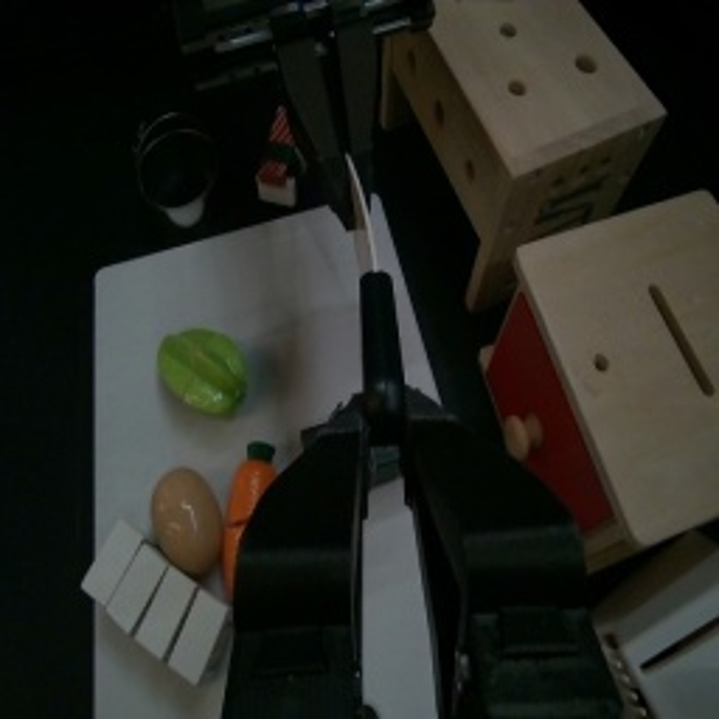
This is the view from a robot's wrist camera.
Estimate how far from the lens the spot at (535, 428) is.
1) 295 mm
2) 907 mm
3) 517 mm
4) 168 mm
1
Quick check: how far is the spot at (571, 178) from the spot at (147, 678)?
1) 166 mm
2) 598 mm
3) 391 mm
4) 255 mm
3
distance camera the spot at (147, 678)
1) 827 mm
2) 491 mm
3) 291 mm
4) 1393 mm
3
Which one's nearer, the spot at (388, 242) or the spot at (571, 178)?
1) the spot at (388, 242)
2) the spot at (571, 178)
2
